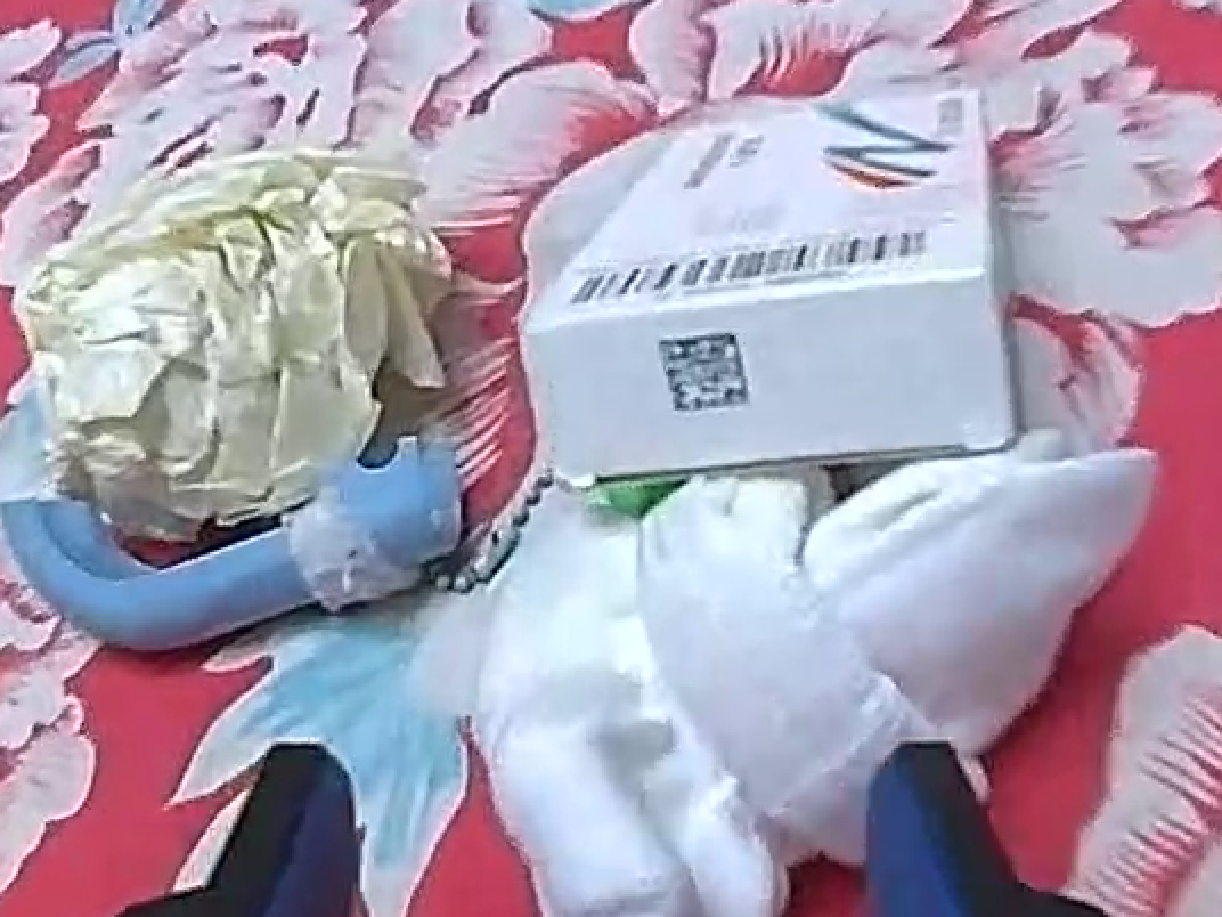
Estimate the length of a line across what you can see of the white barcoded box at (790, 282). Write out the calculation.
True span ≈ 4.9 cm
Edge pixels: (527, 312), (1010, 258)
Apparent span = √((1010 - 527)² + (312 - 258)²) = 486 px
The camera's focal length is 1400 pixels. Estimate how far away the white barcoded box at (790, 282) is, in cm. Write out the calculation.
Depth = focal length · true span / apparent span = 1400 · 4.9 / 486 = 14.1 cm
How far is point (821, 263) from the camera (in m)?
0.139
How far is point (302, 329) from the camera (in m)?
0.191
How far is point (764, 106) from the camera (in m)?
0.242
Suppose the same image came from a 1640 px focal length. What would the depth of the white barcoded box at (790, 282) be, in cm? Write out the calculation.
Depth = focal length · true span / apparent span = 1640 · 4.9 / 486 = 16.5 cm
